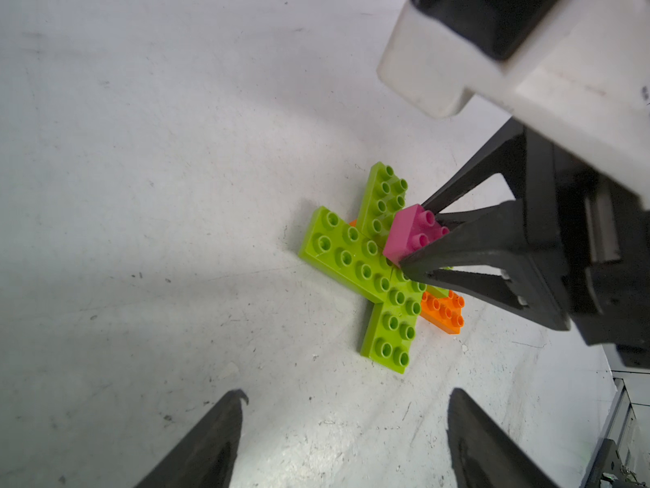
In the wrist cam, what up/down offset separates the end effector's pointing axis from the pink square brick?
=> Up: 0.8 inches.
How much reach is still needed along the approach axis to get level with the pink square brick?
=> 3.3 inches.
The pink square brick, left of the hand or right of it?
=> Right.
